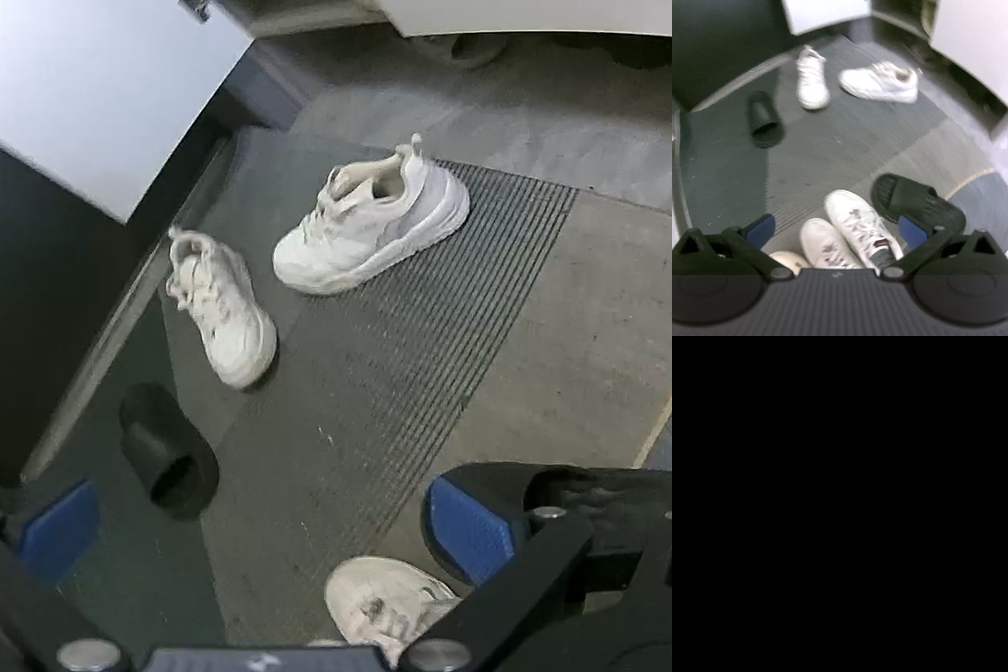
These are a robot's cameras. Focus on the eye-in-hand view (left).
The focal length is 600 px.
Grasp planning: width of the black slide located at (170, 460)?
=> 113 mm
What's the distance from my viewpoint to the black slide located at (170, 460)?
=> 817 mm
